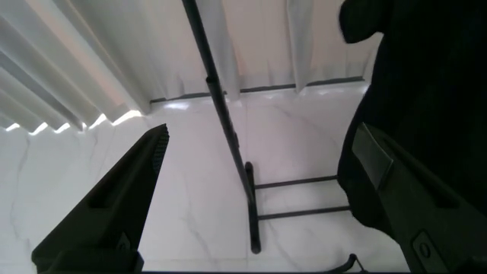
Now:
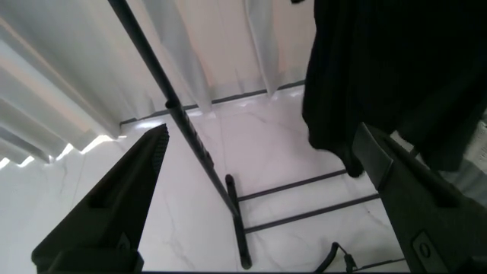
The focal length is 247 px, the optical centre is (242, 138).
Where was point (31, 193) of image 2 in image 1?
[64, 156]
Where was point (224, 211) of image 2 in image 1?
[240, 196]
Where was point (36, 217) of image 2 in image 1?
[67, 178]
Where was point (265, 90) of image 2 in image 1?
[294, 85]
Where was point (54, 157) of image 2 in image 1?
[87, 126]
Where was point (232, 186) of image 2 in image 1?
[250, 173]
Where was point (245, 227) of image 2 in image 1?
[259, 214]
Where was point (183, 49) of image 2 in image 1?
[220, 35]
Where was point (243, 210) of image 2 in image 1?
[259, 198]
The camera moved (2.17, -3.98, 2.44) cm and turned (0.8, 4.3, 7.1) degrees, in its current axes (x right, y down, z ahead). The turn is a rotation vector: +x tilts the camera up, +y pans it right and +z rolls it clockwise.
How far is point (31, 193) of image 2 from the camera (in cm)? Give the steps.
Match in image 1: (64, 156)
Lens distortion: too large to triangulate
Depth ≈ 131.9 cm
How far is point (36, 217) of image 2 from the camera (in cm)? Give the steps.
Match in image 1: (67, 178)
Lens distortion: small
Without the rotation = (67, 178) rotated by (-0.8, -4.3, -7.1) degrees = (44, 208)
Shift in y = 208 − 217 = -9 px, too small to triangulate
Depth ≈ 123.3 cm
